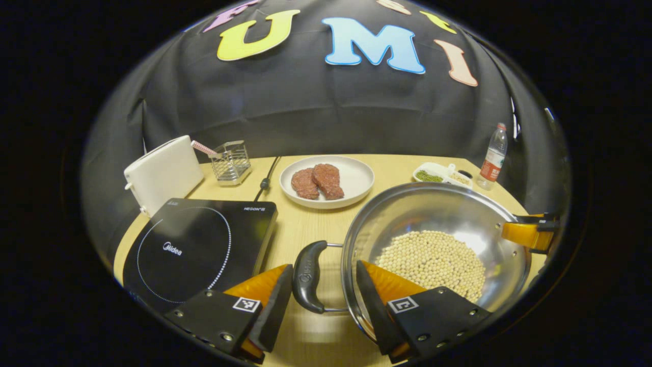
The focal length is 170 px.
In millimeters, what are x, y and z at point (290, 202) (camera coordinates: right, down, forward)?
(-77, 37, 339)

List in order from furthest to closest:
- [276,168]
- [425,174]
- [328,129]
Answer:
[328,129] > [276,168] > [425,174]

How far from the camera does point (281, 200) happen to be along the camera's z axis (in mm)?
346

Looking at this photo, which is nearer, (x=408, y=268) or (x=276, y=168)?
(x=408, y=268)

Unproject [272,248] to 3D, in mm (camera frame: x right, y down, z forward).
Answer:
(-85, 110, 230)

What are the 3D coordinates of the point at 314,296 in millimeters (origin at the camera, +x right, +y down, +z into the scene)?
(-9, 95, 97)

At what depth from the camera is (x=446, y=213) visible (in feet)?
0.706

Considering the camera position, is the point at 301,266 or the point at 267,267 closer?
the point at 301,266

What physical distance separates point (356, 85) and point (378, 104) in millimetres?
109

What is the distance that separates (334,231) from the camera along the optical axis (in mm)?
263

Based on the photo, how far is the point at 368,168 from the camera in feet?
1.286

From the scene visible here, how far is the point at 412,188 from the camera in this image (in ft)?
0.693

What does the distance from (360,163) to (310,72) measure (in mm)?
395

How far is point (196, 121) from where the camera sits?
1.522 ft

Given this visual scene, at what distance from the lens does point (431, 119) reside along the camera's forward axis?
500 mm

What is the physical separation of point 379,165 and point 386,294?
17.60 inches

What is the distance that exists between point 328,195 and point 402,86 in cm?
52.6

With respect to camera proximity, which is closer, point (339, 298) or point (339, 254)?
point (339, 298)

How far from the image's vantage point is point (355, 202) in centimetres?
32.6

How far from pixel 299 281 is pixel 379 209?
132mm

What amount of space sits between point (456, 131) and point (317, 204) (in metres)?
0.702

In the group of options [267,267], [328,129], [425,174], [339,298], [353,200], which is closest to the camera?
[339,298]

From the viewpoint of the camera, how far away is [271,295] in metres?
0.078
